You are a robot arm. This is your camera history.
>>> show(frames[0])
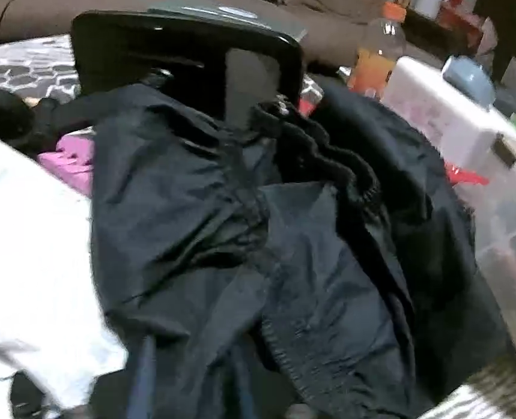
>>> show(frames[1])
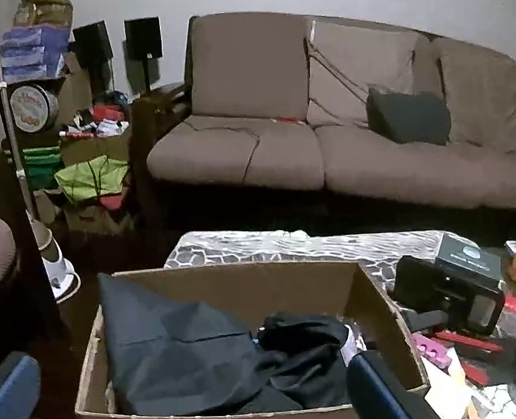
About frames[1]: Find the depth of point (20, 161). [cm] 111 cm.
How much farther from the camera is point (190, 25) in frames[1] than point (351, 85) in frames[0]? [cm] 123 cm.
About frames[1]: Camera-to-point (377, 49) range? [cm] 152 cm.
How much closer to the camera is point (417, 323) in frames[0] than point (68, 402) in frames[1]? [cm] 65 cm.
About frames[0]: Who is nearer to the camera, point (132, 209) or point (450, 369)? Point (132, 209).
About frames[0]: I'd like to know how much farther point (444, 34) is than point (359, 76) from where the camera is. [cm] 83 cm.
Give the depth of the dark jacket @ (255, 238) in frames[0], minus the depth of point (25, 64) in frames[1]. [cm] -133 cm.
